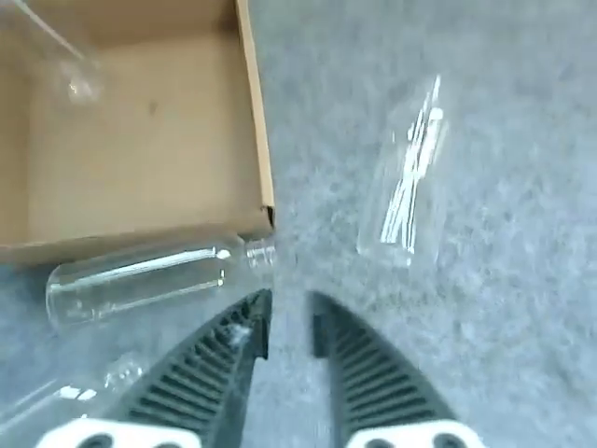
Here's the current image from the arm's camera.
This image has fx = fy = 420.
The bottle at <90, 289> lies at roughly 20.5 centimeters from the camera.
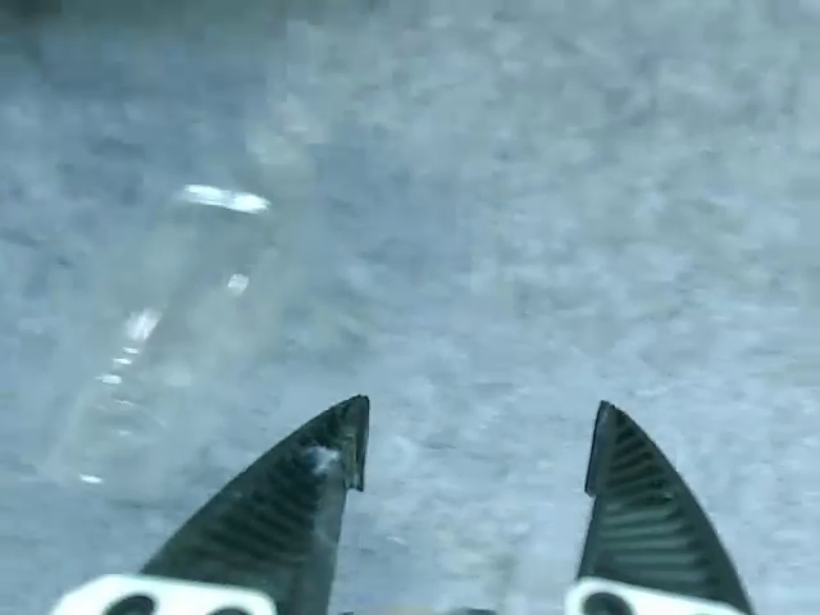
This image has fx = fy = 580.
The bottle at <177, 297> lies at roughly 16.6 centimeters from the camera.
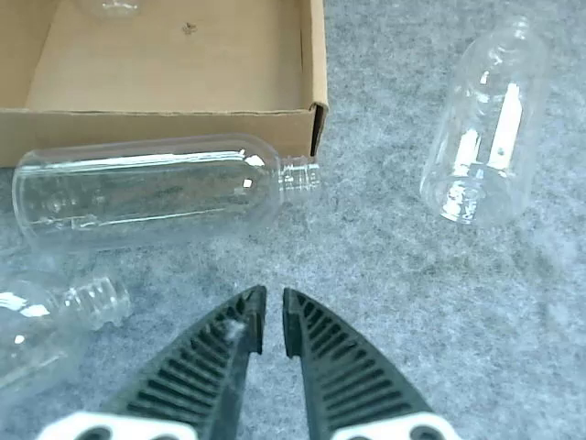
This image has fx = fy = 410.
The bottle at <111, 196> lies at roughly 15.9 centimeters from the camera.
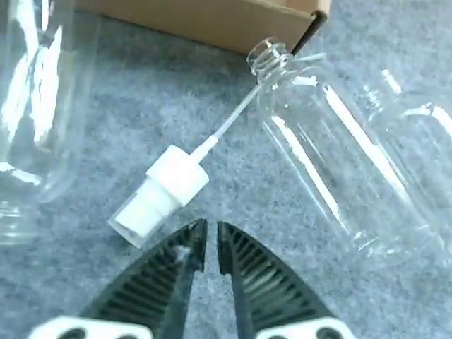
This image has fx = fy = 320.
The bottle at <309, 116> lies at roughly 16.7 centimeters from the camera.
